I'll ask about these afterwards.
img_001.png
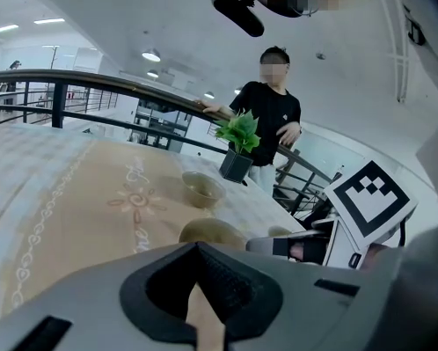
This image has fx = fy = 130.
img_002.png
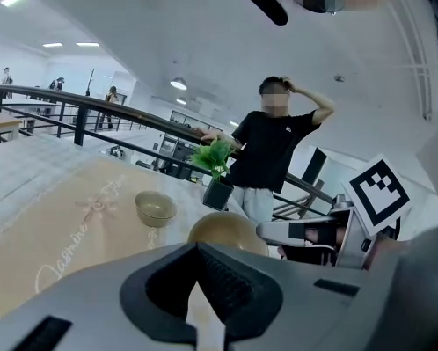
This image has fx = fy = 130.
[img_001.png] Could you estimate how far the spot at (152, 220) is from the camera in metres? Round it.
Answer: 0.21 m
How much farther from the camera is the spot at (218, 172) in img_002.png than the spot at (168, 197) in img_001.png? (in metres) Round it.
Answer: 0.17 m
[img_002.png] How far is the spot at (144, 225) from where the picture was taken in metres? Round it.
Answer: 0.30 m
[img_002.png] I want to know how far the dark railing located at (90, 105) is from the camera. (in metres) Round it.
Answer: 0.56 m
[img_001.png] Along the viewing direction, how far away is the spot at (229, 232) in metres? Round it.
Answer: 0.20 m
